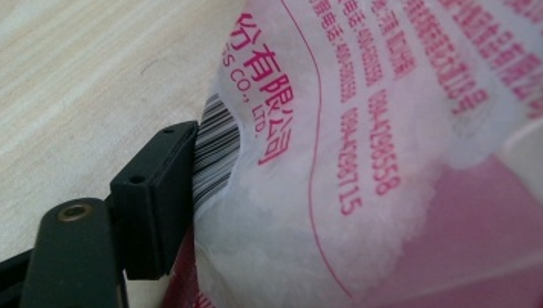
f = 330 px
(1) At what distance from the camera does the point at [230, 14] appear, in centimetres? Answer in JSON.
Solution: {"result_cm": 14.8}
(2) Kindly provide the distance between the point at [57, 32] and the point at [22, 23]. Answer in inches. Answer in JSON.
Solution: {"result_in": 0.5}
